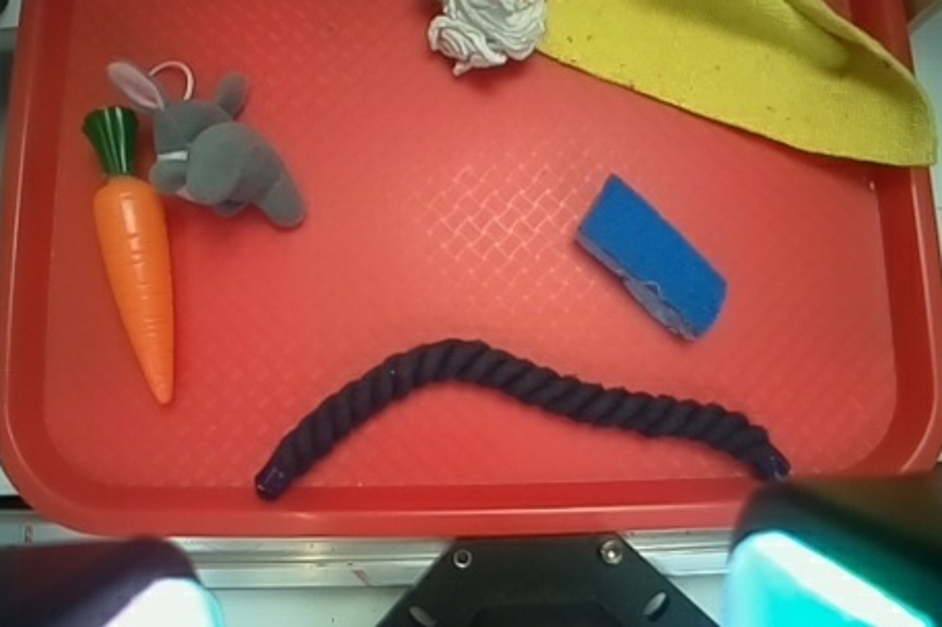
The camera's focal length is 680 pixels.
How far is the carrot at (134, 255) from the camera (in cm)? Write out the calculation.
Real span ≈ 12.1 cm
Endpoints: (114, 105), (153, 395)
Span in pixels = √((153 - 114)² + (395 - 105)²) = 293 px
Depth = focal length · real span / span in pixels = 680 · 12.1 / 293 = 28.1 cm
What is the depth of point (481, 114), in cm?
30.3
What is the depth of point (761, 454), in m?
0.28
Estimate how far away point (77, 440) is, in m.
0.28
